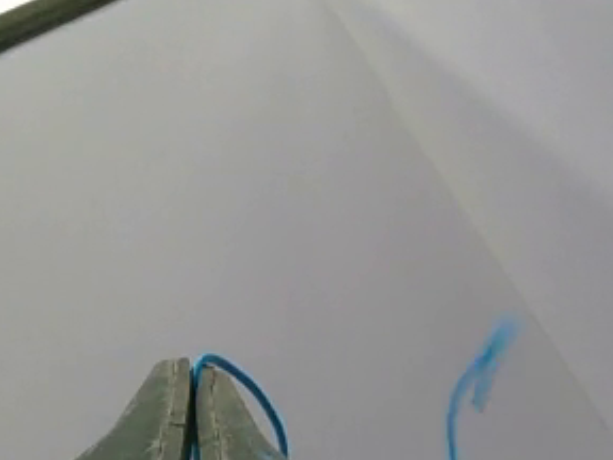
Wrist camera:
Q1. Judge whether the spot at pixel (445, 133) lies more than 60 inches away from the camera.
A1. No

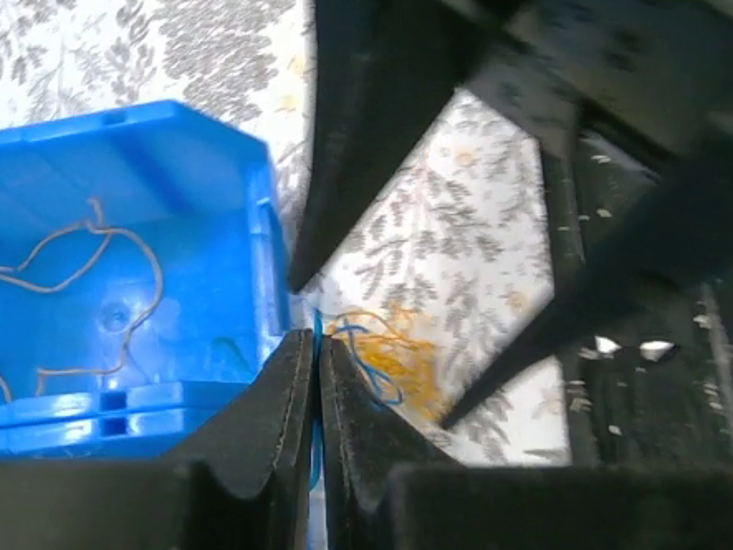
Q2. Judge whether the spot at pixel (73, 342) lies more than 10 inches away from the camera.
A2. Yes

